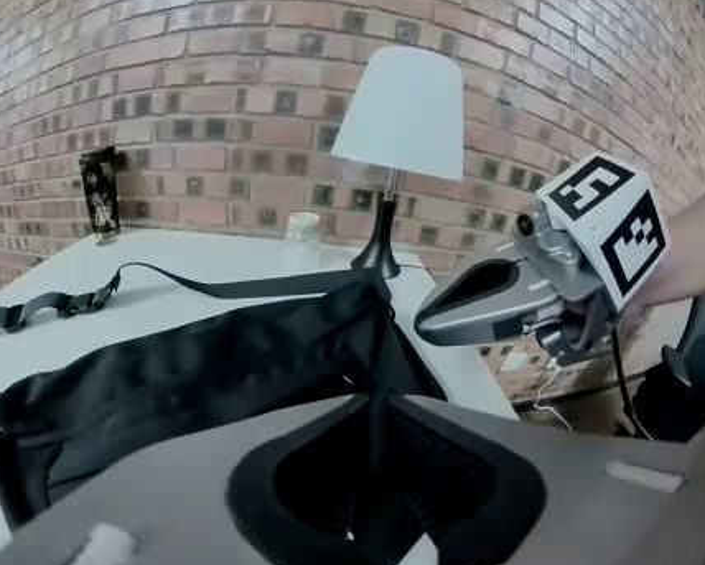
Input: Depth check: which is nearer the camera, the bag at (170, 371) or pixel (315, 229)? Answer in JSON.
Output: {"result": "bag at (170, 371)"}
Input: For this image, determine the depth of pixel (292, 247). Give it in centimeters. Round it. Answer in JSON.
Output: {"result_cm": 41}
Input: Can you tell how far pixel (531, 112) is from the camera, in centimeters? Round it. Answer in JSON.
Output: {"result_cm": 41}
